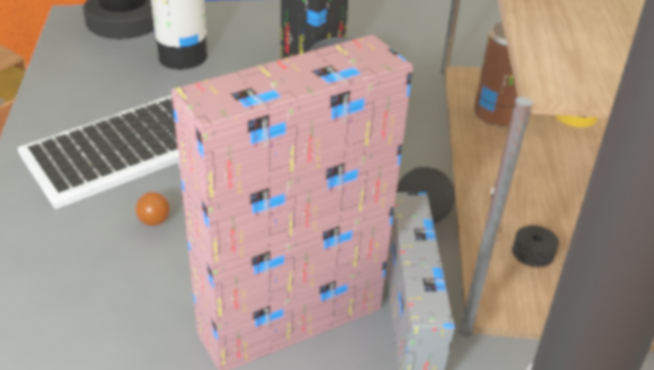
Question: If I'm looking through this camera, how far away is point (454, 168) (centimeters)? Round it.
Answer: ~96 cm.

Question: Compute the norm of the vector from point (647, 324) to the gear at (535, 246). Report lengths in centimeters. Round it.
Answer: ~40 cm.

Question: Where along the depth axis is the gear at (535, 246), counting from the camera (centimeters)? Round it.
Answer: ~82 cm.

